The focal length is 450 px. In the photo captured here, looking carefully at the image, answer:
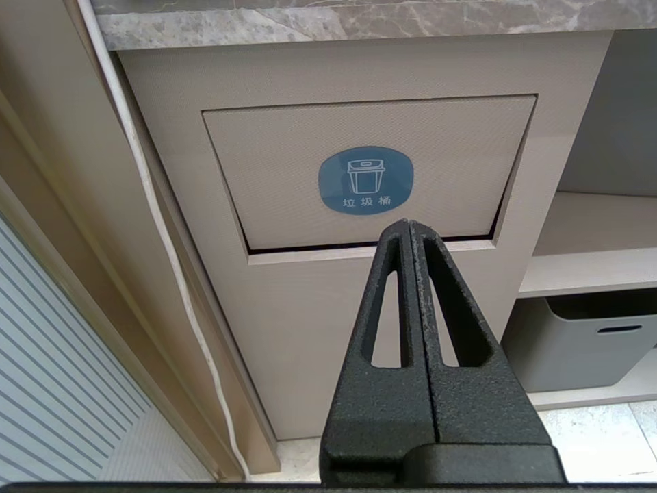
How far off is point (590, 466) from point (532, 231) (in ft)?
2.092

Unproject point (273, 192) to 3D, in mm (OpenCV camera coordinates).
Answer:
(-57, -58, 479)

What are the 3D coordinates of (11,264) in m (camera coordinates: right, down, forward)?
(-0.243, 0.014, 0.368)

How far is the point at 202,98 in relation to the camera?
38.8 centimetres

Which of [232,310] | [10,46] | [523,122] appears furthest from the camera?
[232,310]

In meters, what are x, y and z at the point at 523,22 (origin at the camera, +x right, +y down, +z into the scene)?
(0.140, -0.162, 0.311)

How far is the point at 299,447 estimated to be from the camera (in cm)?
94.8

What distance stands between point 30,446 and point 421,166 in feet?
1.382

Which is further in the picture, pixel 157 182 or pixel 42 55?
pixel 157 182

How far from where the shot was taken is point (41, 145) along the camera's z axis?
0.360 m

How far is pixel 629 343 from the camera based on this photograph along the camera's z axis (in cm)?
77.6

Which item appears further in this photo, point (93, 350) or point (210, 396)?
point (210, 396)

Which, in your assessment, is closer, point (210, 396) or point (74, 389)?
point (74, 389)

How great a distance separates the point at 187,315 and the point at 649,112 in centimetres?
69.5

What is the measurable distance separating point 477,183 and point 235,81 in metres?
0.267

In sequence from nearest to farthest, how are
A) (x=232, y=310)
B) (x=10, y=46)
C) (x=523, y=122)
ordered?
(x=10, y=46) < (x=523, y=122) < (x=232, y=310)

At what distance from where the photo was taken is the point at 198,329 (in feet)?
1.687

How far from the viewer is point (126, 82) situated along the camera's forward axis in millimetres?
373

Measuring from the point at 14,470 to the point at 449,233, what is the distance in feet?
1.528

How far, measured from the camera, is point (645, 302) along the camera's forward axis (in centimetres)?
81.9

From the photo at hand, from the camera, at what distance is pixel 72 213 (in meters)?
0.406

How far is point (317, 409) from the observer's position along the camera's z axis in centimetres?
85.2

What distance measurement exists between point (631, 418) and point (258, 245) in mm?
904
